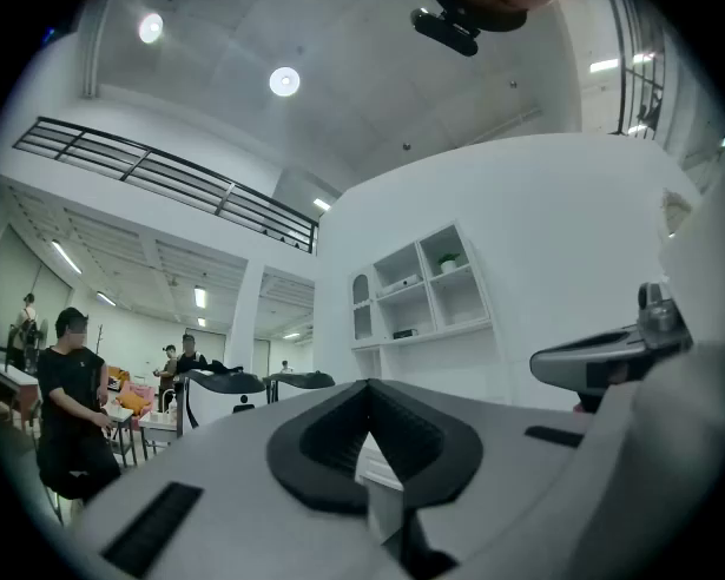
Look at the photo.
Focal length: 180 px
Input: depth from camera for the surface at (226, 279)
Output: Approximately 261.9 centimeters
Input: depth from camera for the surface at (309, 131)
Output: Approximately 254.9 centimeters
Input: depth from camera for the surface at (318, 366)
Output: Approximately 197.0 centimeters
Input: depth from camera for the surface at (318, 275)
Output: Approximately 250.1 centimeters
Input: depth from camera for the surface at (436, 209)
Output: Approximately 135.0 centimeters
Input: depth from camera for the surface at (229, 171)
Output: Approximately 224.6 centimeters
